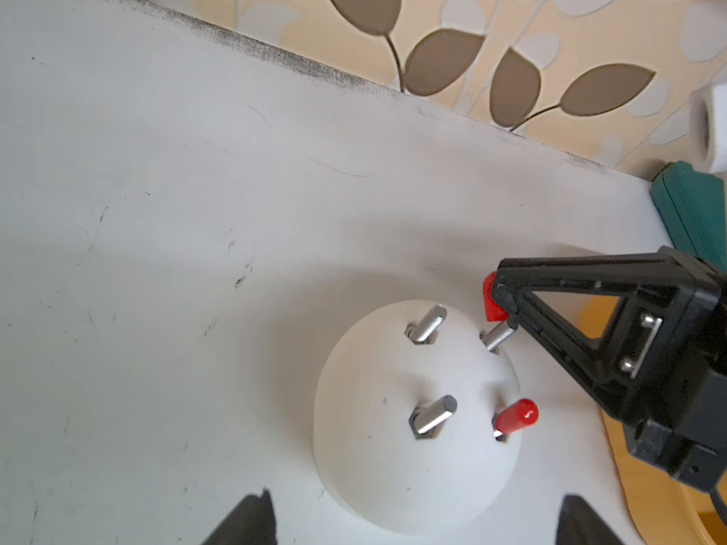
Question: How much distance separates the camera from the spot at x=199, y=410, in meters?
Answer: 0.265 meters

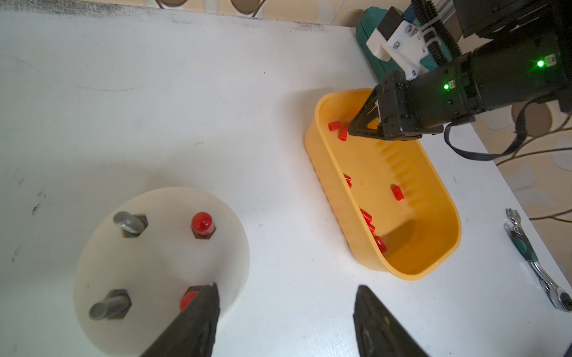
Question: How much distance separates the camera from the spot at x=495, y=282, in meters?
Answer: 0.364 meters

